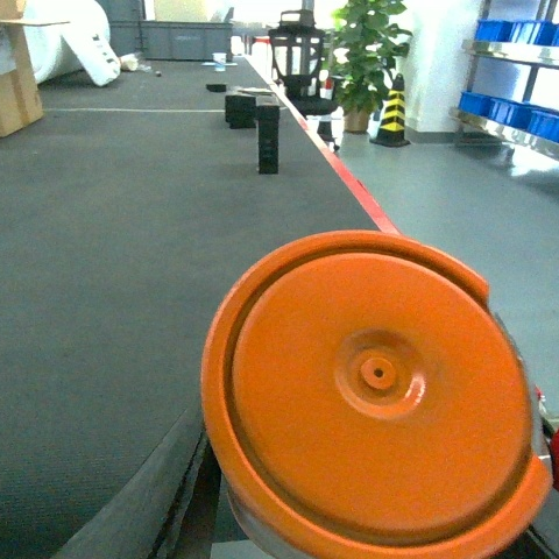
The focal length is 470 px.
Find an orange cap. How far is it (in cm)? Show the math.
Location: (366, 393)
Opposite edges: (212, 443), (520, 366)
Size in the image = sqrt((520 - 212)**2 + (443 - 366)**2) = 317 px
Physical size ~ 4.5 cm
Depth = focal length * physical size / size in the image = 470 * 4.5 / 317 = 6.7 cm
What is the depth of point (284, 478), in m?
0.06
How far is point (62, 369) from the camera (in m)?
0.43
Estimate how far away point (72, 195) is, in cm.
82.1
